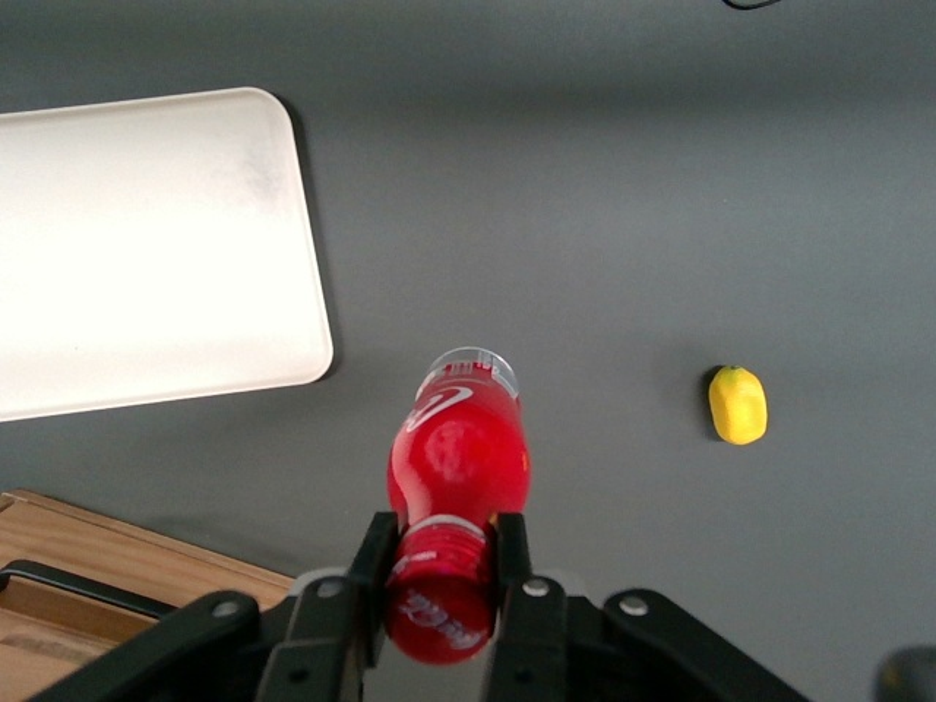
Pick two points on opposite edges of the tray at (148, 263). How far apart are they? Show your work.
Actual size: about 27.0 cm
Edges: (132, 101), (169, 400)
Size in the image = sqrt((169 - 132)^2 + (400 - 101)^2) = 301 px
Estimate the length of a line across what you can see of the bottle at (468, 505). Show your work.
Actual size: about 4.2 cm
Edges: (390, 504), (523, 507)
Size in the image = sqrt((523 - 390)^2 + (507 - 504)^2) = 133 px
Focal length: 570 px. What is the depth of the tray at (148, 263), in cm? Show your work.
Distance from the camera = focal length * actual size / size in the image = 570 * 27.0 / 301 = 51.1 cm
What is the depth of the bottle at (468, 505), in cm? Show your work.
Distance from the camera = focal length * actual size / size in the image = 570 * 4.2 / 133 = 18.0 cm
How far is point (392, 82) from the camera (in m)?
0.485
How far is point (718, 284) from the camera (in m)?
0.550
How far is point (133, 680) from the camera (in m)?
0.086
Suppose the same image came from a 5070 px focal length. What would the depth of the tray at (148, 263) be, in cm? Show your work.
Distance from the camera = focal length * actual size / size in the image = 5070 * 27.0 / 301 = 454.8 cm
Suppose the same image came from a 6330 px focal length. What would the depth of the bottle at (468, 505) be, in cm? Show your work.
Distance from the camera = focal length * actual size / size in the image = 6330 * 4.2 / 133 = 199.9 cm
